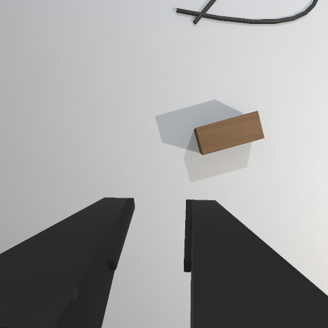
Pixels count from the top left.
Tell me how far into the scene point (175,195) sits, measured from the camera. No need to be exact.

39 centimetres

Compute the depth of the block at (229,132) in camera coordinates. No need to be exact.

32 centimetres

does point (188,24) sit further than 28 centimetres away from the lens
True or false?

true

